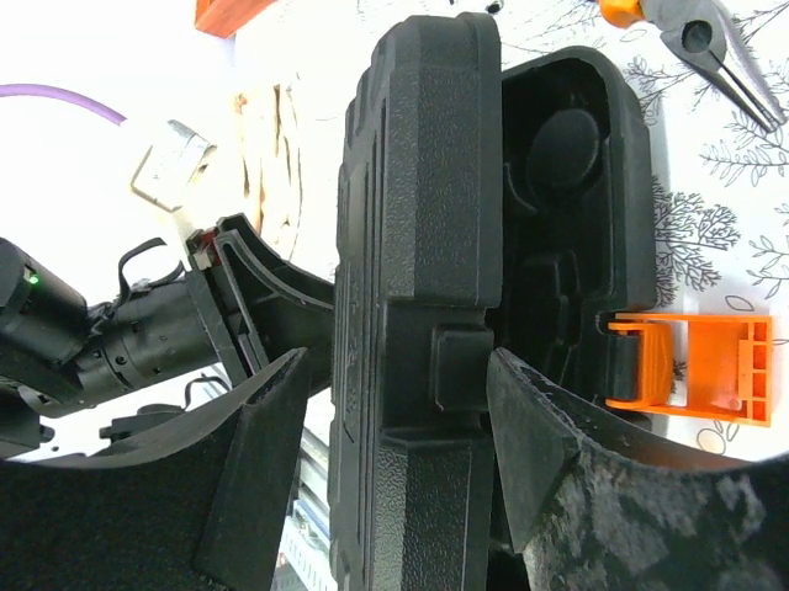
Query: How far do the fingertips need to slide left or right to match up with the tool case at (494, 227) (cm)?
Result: 2.8 centimetres to the right
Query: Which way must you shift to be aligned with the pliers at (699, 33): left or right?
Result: right
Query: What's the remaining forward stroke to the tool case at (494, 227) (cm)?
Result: roughly 2.5 centimetres
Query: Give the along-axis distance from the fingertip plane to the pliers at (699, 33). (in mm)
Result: roughly 104 millimetres
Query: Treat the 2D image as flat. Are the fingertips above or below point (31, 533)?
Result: above
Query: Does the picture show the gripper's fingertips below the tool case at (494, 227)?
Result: yes
